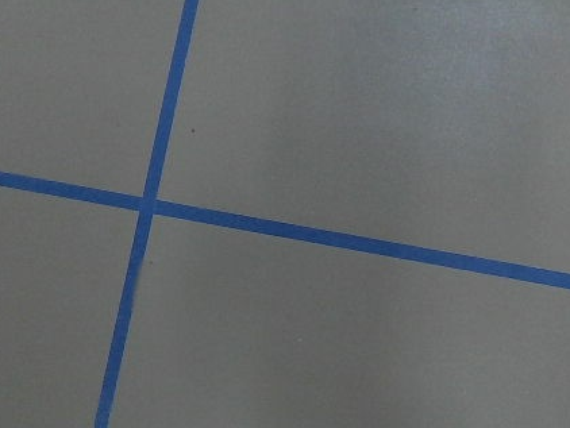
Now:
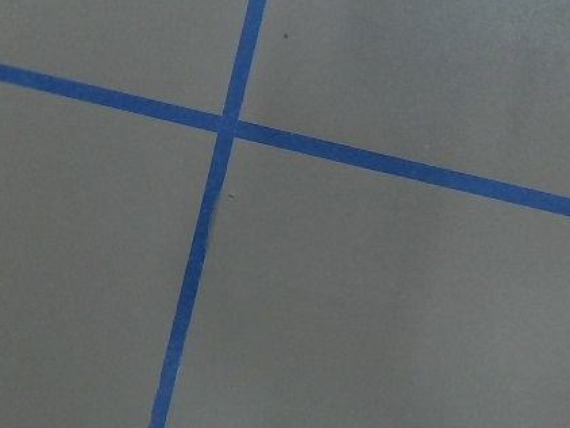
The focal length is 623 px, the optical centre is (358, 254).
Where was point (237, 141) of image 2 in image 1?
[156, 217]
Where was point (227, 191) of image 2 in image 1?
[148, 259]
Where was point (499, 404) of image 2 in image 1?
[385, 427]
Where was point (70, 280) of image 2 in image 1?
[16, 342]
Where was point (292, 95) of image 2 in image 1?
[200, 177]
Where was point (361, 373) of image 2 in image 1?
[267, 408]
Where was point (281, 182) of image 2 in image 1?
[193, 249]
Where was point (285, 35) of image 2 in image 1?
[192, 130]
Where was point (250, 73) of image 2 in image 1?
[165, 161]
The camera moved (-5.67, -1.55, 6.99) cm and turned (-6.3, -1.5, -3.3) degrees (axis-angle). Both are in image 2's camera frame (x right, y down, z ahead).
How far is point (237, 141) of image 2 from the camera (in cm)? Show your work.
Same point in image 1: (156, 217)
Lens distortion: small
Without the rotation = (156, 217) rotated by (6.3, 1.5, 3.3) degrees = (176, 137)
Disparity in x = 176 - 237 = -61 px
Pixels from centre = 176 - 358 = -182 px
Depth = (focal length * move right - pixels from centre * move ahead) / disparity = (623 * (-5.67) - (-182) * 6.99) / (-61) = (-3532.41 - (-1272.18)) / (-61) = -2260.23 / (-61) = 37.1 cm
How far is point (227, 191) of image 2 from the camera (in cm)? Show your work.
Same point in image 1: (148, 259)
Lens distortion: small
Without the rotation = (148, 259) rotated by (6.3, 1.5, 3.3) degrees = (167, 179)
Disparity in x = 167 - 227 = -60 px
Pixels from centre = 167 - 358 = -191 px
Depth = (focal length * move right - pixels from centre * move ahead) / disparity = (623 * (-5.67) - (-191) * 6.99) / (-60) = (-3532.41 - (-1335.09)) / (-60) = -2197.32 / (-60) = 36.6 cm
